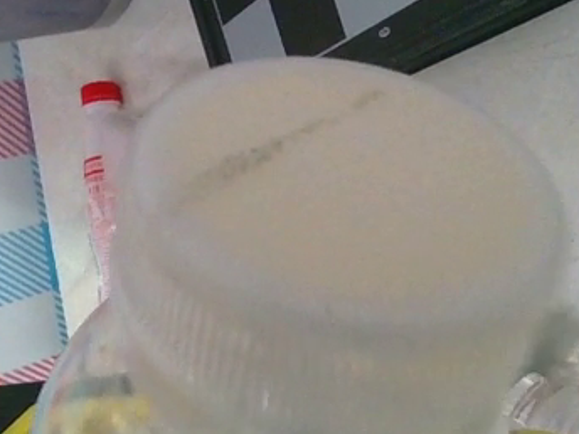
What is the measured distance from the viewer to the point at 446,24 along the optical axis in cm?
25.1

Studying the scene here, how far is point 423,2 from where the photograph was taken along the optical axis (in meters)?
0.255

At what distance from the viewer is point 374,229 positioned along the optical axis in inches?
3.04

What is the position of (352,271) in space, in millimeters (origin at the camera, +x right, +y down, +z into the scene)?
(7, 6, 74)

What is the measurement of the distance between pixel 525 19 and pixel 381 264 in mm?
225

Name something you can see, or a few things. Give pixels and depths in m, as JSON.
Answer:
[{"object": "ridged white cap", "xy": [337, 249], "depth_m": 0.075}]

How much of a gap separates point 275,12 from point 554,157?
14.2 cm

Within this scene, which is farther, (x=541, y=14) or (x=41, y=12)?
(x=41, y=12)

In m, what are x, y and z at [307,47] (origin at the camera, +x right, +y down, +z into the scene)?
(0.008, -0.078, 0.306)

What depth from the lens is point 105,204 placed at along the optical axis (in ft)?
1.631

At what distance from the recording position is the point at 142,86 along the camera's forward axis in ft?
1.655

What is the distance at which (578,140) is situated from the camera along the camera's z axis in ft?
0.875

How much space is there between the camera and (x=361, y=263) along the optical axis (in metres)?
0.074

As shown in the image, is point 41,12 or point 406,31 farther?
point 41,12

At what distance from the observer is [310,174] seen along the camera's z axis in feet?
0.266

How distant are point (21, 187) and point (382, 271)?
0.760 m

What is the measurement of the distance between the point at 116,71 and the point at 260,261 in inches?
19.37

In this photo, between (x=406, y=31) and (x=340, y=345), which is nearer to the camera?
(x=340, y=345)
